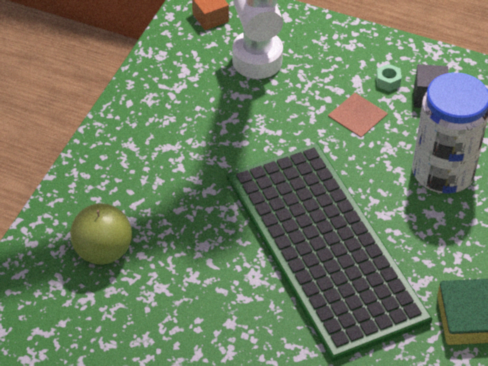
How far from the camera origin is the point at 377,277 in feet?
4.816

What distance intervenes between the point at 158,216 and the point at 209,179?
3.47 inches

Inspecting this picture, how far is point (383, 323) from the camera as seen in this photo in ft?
4.679

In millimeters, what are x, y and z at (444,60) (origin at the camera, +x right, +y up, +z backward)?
(281, 172, -1729)

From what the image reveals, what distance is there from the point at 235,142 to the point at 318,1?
4.276 feet

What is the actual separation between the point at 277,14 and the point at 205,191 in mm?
255

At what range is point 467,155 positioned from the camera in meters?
1.517

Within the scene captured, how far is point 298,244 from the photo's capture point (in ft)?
4.919

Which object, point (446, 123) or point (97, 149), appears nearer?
point (446, 123)

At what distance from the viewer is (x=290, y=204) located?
154.1 cm

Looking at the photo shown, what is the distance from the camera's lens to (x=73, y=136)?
1634 mm

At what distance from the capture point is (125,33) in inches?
109.24

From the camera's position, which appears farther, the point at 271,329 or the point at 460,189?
the point at 460,189

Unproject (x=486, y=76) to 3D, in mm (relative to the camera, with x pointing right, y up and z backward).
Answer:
(335, 147, -1709)

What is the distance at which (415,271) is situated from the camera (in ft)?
4.907

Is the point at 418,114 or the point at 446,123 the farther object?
the point at 418,114

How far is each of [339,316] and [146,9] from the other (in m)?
1.405
